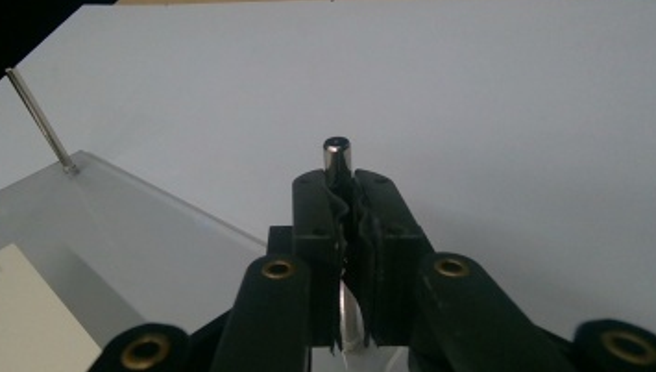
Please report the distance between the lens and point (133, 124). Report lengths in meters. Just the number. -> 0.259
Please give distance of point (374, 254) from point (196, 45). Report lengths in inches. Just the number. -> 10.5
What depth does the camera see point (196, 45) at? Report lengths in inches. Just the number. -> 11.5
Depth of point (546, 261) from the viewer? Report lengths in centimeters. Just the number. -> 12.3
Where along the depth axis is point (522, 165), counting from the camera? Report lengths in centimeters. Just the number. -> 14.3
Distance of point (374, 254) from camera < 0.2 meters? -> yes
